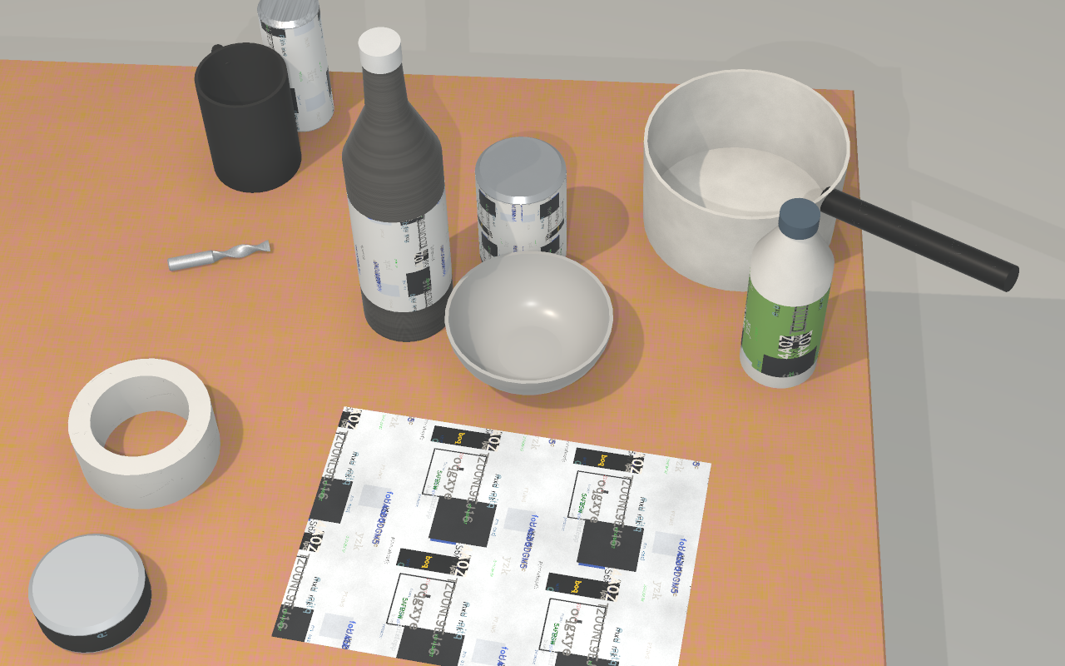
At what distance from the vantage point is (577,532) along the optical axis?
4.563 feet

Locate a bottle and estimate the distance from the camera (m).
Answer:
[787,299], 1.380 m

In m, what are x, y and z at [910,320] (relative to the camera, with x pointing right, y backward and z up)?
(0.499, -2.408, 0.017)

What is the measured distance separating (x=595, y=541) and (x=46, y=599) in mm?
407

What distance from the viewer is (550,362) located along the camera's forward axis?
148.5cm

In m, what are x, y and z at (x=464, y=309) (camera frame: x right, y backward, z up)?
(-0.055, -1.487, 0.019)

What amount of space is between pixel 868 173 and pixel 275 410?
1325mm

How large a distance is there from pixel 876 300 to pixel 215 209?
3.648ft

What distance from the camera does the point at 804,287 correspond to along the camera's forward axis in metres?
1.37

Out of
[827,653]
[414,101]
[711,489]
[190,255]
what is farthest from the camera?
[414,101]

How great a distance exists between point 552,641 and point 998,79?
1.61 m

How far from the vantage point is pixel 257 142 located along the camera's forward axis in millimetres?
1560

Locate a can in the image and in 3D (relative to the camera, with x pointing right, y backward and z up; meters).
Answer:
[90, 593], at (-0.321, -1.326, -0.189)

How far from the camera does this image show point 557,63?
8.893ft

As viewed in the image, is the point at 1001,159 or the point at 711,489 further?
the point at 1001,159

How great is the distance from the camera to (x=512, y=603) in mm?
1355

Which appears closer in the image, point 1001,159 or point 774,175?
point 774,175

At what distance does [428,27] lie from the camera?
2762 millimetres

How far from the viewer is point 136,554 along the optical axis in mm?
1348
